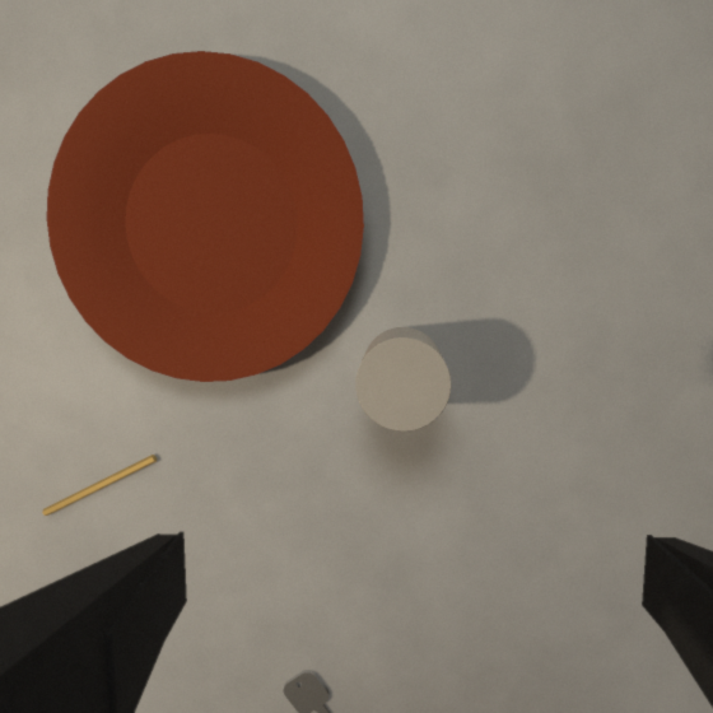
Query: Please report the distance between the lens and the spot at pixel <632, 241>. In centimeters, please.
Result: 33.4 cm
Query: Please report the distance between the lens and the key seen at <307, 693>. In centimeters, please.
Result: 38.1 cm
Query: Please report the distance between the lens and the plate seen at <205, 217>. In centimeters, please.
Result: 34.5 cm
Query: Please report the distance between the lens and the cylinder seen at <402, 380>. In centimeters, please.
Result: 28.9 cm
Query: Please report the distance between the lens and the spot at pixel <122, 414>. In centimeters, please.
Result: 36.9 cm
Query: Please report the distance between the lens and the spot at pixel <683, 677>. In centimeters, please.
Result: 36.5 cm
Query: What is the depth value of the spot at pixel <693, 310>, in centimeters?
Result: 33.6 cm
